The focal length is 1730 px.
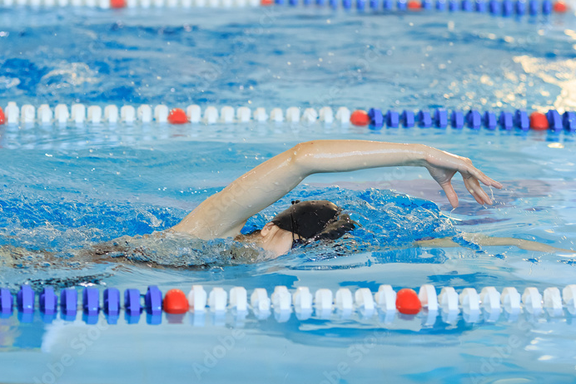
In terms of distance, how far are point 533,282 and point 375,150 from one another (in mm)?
1139

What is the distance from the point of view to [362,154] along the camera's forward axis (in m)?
5.39

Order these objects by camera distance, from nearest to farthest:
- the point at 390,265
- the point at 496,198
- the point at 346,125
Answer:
the point at 390,265 → the point at 496,198 → the point at 346,125

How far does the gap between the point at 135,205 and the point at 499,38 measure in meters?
5.94

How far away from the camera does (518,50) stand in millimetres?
12307

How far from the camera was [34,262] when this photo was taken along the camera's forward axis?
6.05 metres

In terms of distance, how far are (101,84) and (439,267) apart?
174 inches

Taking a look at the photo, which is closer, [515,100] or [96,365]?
[96,365]

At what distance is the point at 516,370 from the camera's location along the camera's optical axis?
207 inches

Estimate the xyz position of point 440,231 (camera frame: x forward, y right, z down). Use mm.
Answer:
(6946, 612, 158)

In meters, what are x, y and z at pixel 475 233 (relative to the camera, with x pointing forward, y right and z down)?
(6.96, 0.75, 0.17)

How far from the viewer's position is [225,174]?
836cm

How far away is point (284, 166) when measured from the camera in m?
5.42

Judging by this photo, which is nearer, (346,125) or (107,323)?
(107,323)

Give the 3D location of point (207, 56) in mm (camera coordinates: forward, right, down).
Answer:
(11570, -536, -902)

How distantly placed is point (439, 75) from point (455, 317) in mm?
5470

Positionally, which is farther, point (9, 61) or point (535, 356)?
point (9, 61)

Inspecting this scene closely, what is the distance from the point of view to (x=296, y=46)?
39.8ft

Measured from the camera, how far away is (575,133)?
9.71 m

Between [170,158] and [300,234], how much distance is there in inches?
103

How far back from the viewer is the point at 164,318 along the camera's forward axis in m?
5.68

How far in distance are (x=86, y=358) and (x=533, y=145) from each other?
4562 mm

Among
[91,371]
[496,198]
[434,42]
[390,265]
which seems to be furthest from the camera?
[434,42]
